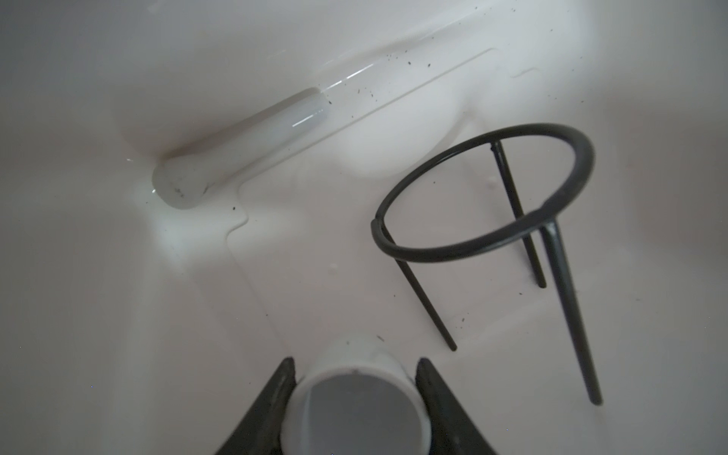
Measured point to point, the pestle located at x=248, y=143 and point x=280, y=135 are 1.7 cm apart.
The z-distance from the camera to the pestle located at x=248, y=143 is 13.5 cm.
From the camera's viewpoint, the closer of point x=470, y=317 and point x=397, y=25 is point x=397, y=25.
